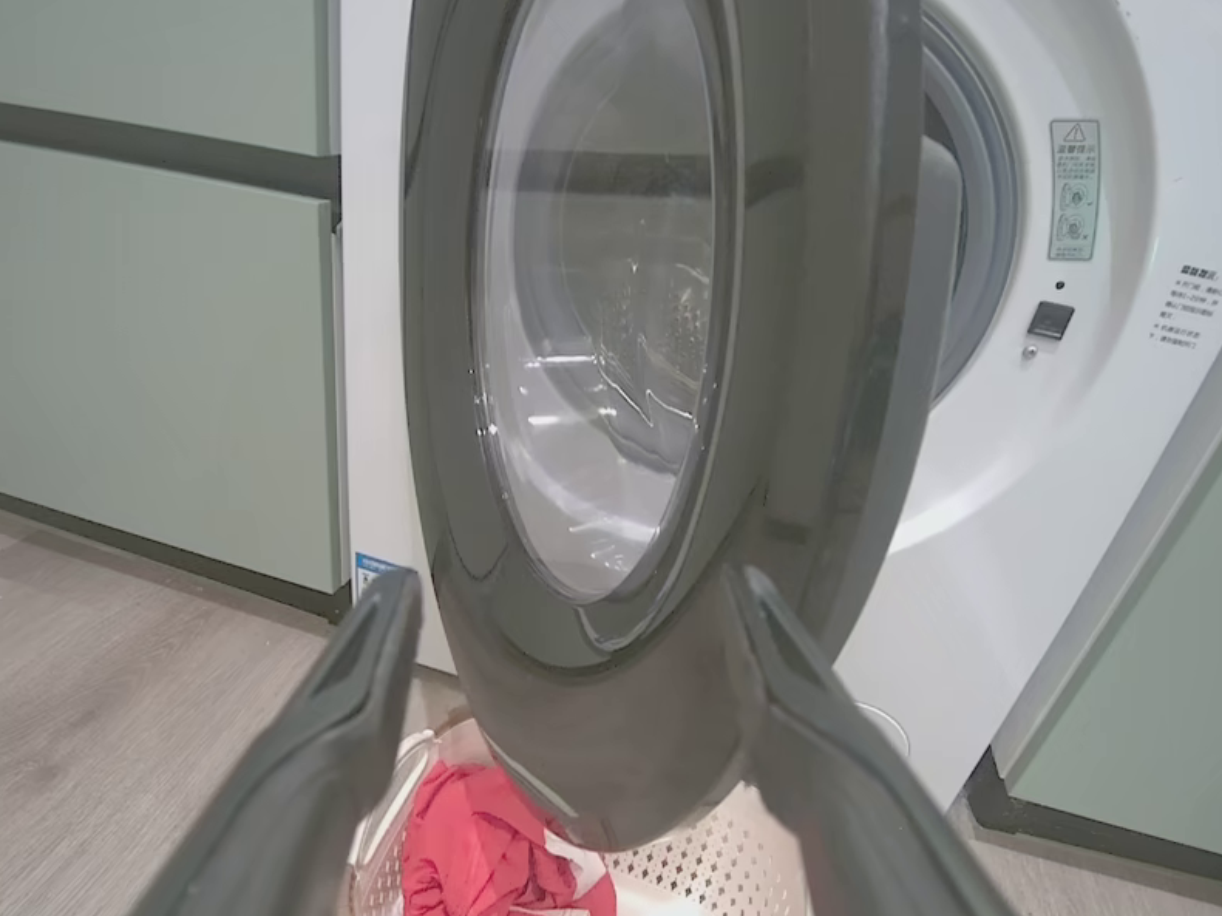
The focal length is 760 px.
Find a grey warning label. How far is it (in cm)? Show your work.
Location: (1072, 133)
Edge pixels: (1074, 260), (1076, 120)
Size in pixels = √((1076 - 1074)² + (260 - 120)²) = 140 px
True size ≈ 8.1 cm
Distance = focal length · true size / size in pixels = 760 · 8.1 / 140 = 44.0 cm
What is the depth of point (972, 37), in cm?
43.1
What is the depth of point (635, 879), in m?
0.624
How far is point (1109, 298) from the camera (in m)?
0.472
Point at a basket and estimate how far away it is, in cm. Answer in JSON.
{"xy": [723, 864], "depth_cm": 59.2}
